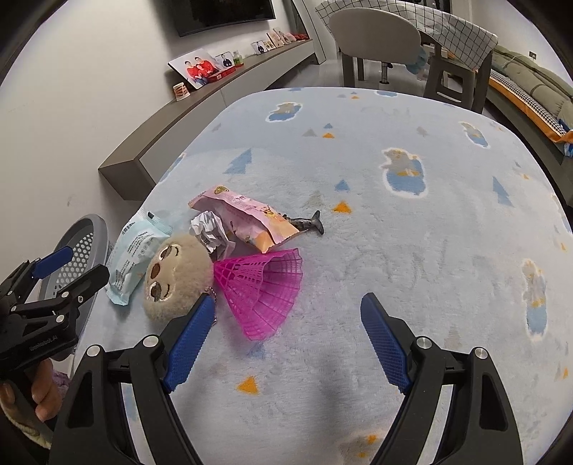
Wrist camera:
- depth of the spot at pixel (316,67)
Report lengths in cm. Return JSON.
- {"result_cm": 207.7}
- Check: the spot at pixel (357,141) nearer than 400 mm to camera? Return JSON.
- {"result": true}
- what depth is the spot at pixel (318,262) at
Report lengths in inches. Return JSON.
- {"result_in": 7.0}
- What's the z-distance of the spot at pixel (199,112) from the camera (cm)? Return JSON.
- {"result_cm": 71.8}
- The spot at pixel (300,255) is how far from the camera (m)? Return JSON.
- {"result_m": 0.183}
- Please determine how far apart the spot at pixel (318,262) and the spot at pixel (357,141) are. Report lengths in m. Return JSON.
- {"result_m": 0.184}
